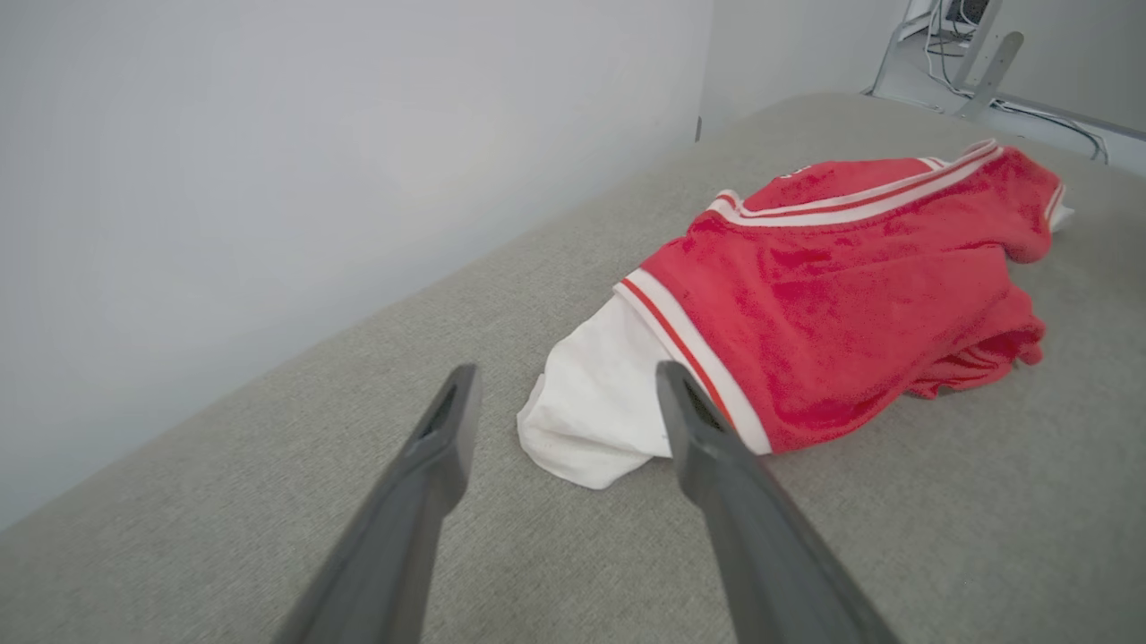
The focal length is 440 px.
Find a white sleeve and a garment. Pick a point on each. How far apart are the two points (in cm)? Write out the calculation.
White sleeve: pixel (591, 426), depth ≈ 20.2 cm
Garment: pixel (829, 298), depth ≈ 21.1 cm
Gap across the image ≈ 12.9 cm
Depth gap = 21.1 - 20.2 = 0.9 cm
Distance = sqrt(gap across the image^2 + depth gap^2) = sqrt(12.9^2 + 0.9^2) = 12.9 cm
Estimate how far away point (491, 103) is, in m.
0.415
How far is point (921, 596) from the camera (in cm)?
17.4
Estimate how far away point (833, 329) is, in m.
0.202
